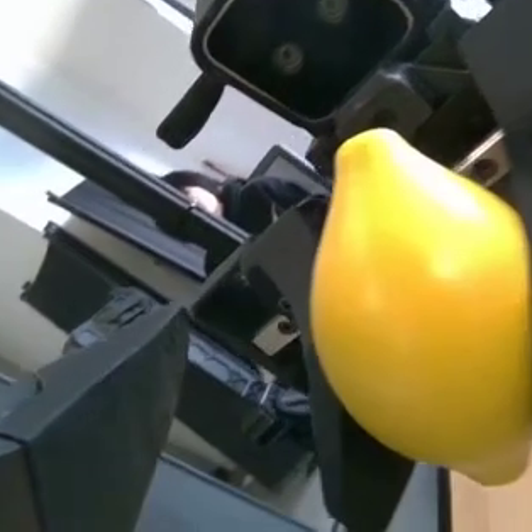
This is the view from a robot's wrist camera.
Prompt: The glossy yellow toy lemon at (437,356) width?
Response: 1.4 inches

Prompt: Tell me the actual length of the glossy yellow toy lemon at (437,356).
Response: 2.3 inches

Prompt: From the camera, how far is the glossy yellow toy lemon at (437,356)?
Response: 3.2 inches

